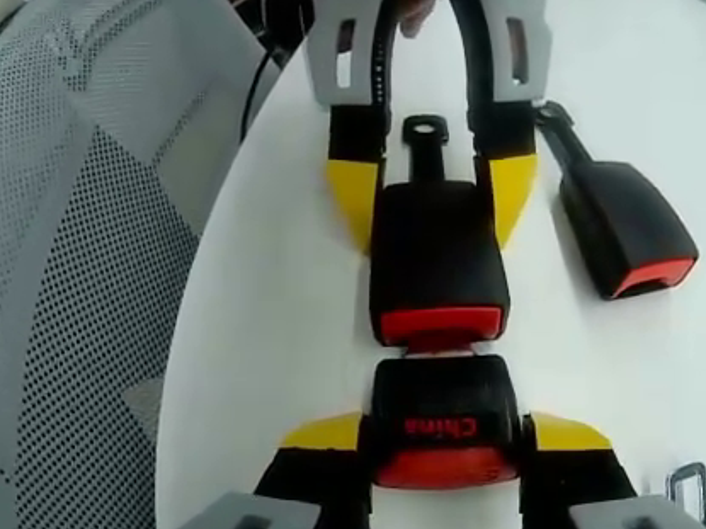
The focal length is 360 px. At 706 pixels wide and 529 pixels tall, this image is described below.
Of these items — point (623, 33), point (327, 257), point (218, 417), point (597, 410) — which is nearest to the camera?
point (597, 410)

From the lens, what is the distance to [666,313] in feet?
0.402

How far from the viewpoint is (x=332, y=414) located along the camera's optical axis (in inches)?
5.22

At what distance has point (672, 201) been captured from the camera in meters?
0.152

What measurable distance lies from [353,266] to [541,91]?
4.40 inches

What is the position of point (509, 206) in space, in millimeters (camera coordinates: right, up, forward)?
(63, 24, 136)

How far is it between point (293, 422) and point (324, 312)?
0.163 ft

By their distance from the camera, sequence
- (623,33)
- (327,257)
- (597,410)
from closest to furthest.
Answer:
(597,410) → (327,257) → (623,33)

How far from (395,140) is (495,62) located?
0.104m

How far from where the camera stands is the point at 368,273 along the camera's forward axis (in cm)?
16.4

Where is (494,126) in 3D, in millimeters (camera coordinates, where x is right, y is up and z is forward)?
(52, 53, 122)

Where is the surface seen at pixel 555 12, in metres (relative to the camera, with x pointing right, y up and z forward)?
(0.220, 0.307, 0.302)

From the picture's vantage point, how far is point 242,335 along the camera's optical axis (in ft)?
0.518

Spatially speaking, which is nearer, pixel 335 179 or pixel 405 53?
pixel 335 179

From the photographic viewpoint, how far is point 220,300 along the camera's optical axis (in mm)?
171

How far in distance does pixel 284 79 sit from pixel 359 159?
0.202m

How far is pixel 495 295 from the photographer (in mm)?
115

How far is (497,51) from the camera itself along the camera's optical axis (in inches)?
4.19

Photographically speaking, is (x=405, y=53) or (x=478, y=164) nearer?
(x=478, y=164)

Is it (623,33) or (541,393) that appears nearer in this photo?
(541,393)

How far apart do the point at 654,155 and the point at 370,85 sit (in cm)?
20.1

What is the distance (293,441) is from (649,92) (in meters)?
0.349

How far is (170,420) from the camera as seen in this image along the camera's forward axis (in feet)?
0.461
